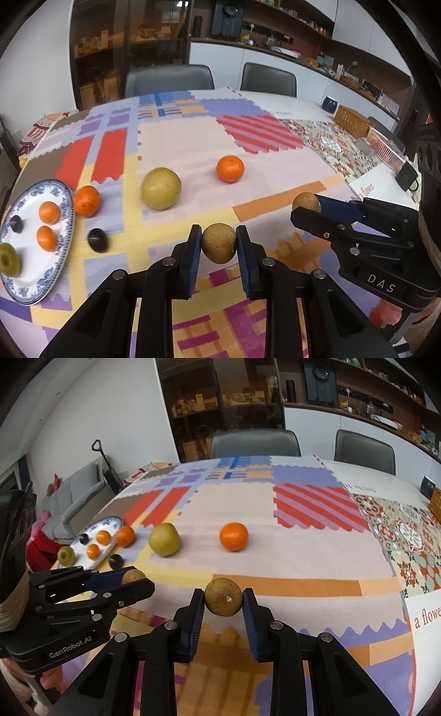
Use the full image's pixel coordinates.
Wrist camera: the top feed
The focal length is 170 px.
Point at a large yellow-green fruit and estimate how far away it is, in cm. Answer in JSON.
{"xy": [161, 189], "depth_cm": 17.6}
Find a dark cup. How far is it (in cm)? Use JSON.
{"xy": [329, 104], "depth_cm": 70.8}
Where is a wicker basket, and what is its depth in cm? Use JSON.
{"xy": [351, 124], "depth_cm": 53.8}
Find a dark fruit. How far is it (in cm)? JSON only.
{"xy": [98, 240], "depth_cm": 13.9}
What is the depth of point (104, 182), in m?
0.218
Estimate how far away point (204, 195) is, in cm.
22.6
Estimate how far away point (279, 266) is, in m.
0.075
